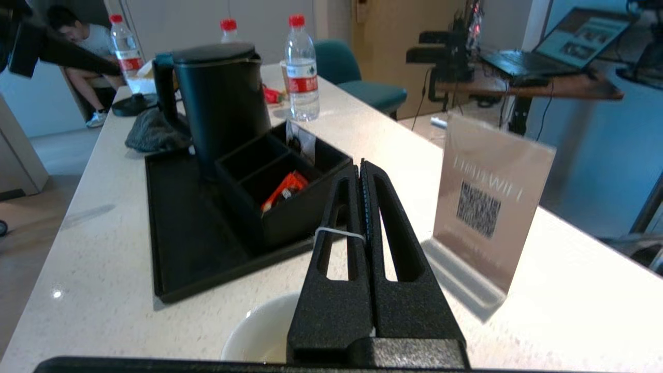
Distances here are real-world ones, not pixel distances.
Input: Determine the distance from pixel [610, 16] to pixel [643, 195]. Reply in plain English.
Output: Pixel [610, 16] and pixel [643, 195] sit about 62.9 centimetres from each other.
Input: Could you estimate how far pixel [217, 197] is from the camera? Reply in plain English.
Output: The depth of pixel [217, 197] is 50.8 centimetres.
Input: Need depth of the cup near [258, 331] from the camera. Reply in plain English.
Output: The scene depth at the cup near [258, 331] is 21.4 centimetres.
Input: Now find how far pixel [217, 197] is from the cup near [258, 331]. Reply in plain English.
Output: A string stretched from the cup near [258, 331] to pixel [217, 197] would measure 33.0 centimetres.
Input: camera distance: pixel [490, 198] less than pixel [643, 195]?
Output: Yes
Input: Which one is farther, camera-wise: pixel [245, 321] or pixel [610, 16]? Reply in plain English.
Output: Between pixel [610, 16] and pixel [245, 321], the one that lies farther from the camera is pixel [610, 16].
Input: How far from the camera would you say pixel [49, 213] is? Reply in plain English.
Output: The depth of pixel [49, 213] is 199.7 centimetres.
